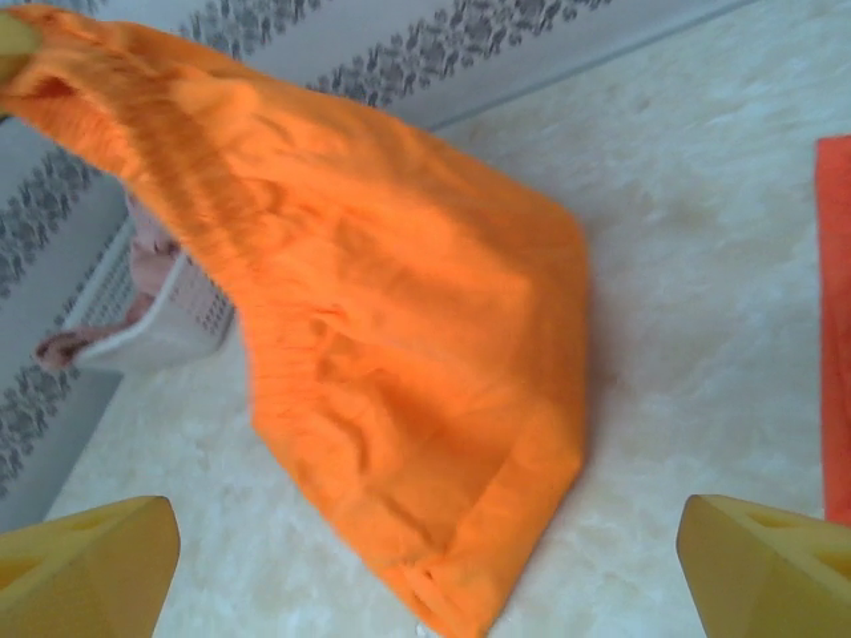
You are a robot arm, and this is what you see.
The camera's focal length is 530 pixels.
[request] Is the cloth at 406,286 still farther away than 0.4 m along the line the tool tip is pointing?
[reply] no
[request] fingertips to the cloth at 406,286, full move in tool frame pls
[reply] 0.010 m to the left; 0.025 m down; 0.177 m forward
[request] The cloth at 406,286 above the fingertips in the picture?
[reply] yes
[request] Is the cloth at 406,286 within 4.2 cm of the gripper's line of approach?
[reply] yes
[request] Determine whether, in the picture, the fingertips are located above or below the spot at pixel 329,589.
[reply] above
